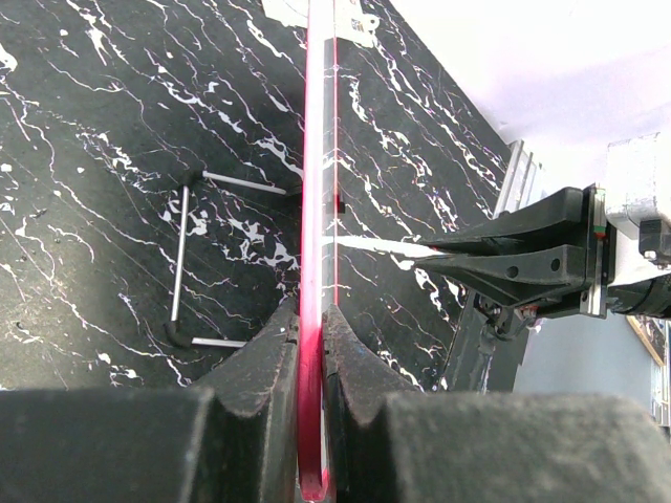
Query: How far away from the viewer does the point at x=231, y=143 sit? Report lengths in cm. Reply in plain English.
Result: 44.0 centimeters or so.
Query: How far away from the viewer does the point at x=189, y=130 sit? Report lengths in cm. Reply in plain English.
Result: 41.4 centimeters or so.
Query: How far away from the viewer does the point at x=326, y=340 sit? Report lengths in cm. Reply in plain English.
Result: 10.4 centimeters or so.
Query: How far away from the viewer does the point at x=449, y=193 sit? Report lengths in cm. Reply in plain English.
Result: 64.6 centimeters or so.
Query: How far away from the viewer does the point at x=470, y=249 sit? Report lengths in cm. Reply in plain English.
Result: 33.8 centimeters or so.
Query: How far away from the viewer does the point at x=25, y=112 sit? Report lengths in cm. Reply in plain English.
Result: 33.1 centimeters or so.
Query: Is the point at x=79, y=105 less than 30 centimeters from the camera? Write 1 for yes and 0 for no.
Result: 0
